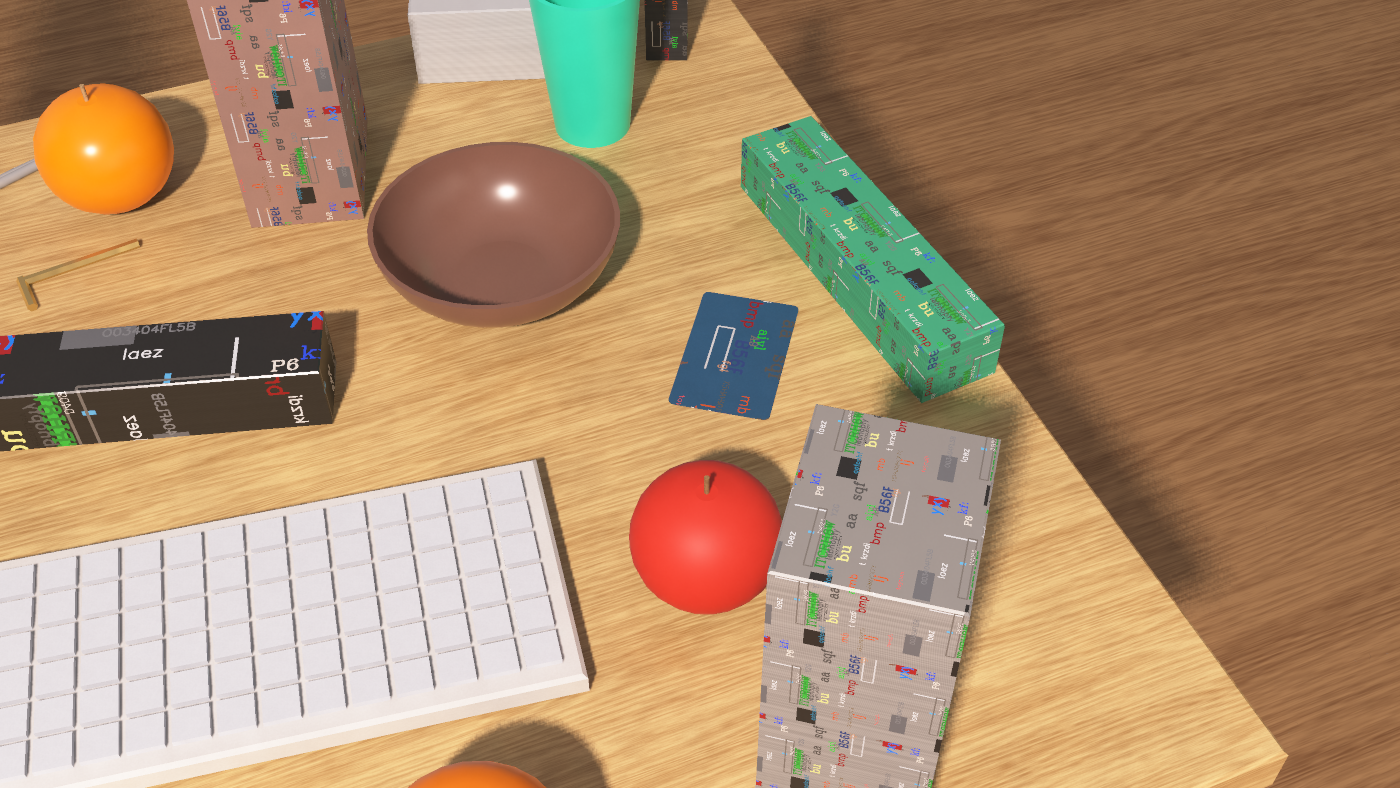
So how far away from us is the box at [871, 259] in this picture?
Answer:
82.8 cm.
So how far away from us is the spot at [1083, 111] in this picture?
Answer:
205.7 cm.
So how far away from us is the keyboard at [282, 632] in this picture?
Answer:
69.3 cm.
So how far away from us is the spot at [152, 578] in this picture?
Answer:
71.3 cm.
